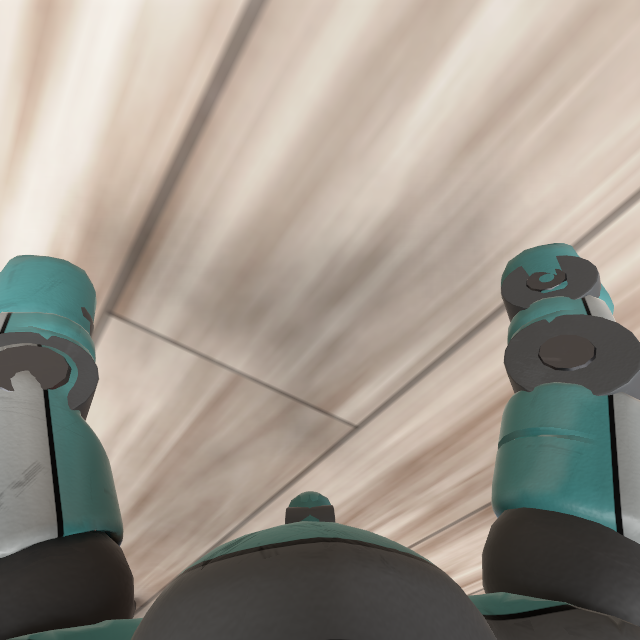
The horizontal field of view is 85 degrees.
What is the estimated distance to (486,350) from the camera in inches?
6.69

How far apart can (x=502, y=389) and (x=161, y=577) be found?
0.327 metres

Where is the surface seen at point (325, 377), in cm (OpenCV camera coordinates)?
(0.3, 2.9, 17.5)

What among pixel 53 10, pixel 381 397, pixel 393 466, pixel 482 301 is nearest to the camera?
pixel 53 10

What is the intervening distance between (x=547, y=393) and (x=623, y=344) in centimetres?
1.7

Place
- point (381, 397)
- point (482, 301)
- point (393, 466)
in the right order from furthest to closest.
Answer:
point (393, 466)
point (381, 397)
point (482, 301)

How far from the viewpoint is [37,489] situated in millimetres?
51

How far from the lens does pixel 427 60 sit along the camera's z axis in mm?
103

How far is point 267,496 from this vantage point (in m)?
0.238

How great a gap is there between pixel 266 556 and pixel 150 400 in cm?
17.3

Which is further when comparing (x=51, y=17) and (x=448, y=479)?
(x=448, y=479)

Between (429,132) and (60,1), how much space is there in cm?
10.9

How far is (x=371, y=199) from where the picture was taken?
0.125 metres

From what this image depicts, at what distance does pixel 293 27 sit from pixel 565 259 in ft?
0.318

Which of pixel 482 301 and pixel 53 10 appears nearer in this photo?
pixel 53 10

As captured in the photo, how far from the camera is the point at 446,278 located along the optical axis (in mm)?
146

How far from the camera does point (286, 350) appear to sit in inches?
6.46

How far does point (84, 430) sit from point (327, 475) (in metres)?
0.189

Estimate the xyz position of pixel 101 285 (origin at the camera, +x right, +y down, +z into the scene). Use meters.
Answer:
(-0.088, -0.014, 0.140)

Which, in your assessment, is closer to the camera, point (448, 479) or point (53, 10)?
point (53, 10)

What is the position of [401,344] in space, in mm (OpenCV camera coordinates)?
(39, 12, 165)

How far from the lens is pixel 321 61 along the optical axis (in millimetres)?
102

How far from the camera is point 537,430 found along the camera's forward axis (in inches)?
2.40
